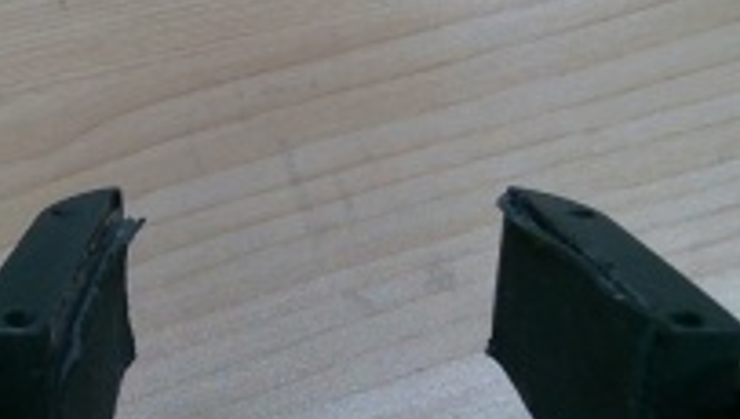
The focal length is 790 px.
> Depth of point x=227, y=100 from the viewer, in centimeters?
17.6
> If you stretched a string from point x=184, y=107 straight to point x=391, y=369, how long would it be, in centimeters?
7.4
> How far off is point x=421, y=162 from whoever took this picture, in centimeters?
17.1
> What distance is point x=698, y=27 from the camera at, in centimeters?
19.6
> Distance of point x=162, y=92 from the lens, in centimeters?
17.6
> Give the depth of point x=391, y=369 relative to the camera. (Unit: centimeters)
14.7
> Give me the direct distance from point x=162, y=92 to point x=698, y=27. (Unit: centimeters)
12.4
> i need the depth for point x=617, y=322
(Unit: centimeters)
8.1
